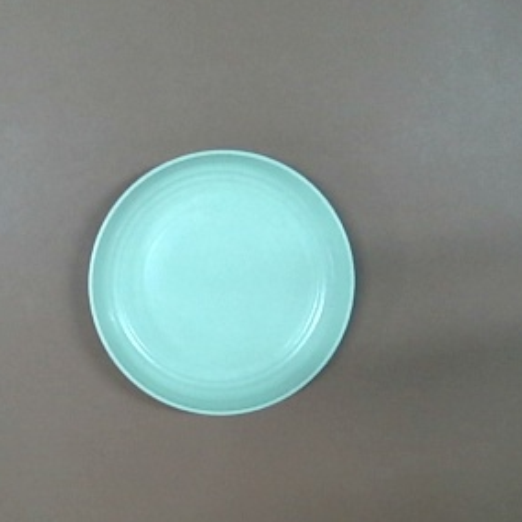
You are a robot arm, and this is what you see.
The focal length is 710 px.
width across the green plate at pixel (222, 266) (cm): 19.9
